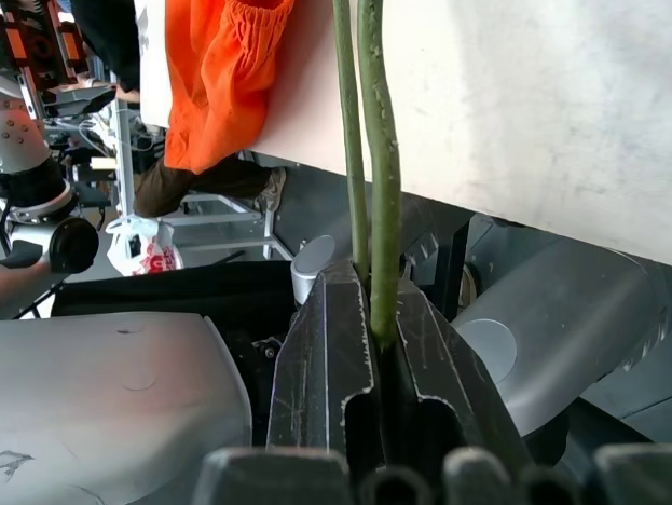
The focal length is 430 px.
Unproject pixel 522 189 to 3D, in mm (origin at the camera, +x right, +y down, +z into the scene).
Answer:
(55, -19, 127)

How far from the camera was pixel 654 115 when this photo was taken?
96mm

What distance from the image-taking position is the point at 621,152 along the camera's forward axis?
0.102 m

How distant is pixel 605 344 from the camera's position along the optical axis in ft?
0.911

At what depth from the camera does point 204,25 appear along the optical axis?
0.281 metres

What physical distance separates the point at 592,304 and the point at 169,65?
35.6cm

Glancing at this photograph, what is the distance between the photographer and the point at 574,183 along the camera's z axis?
0.113 m

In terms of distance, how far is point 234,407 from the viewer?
25.0 centimetres

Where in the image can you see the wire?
[371, 122]

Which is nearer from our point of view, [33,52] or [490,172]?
[490,172]

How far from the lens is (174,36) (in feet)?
1.044

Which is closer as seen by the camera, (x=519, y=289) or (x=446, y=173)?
(x=446, y=173)

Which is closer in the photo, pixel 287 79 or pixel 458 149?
pixel 458 149

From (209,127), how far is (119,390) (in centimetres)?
16.5

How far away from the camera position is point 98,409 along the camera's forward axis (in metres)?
0.221

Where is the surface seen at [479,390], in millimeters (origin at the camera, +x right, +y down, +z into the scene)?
(20, 19, 60)

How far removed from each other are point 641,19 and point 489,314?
22.6cm

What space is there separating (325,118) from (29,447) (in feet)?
0.707
